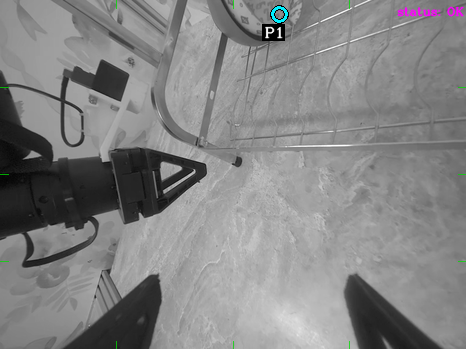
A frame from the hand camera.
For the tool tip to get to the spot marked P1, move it 3.5 cm to the right, 14.3 cm up and 23.1 cm forward.
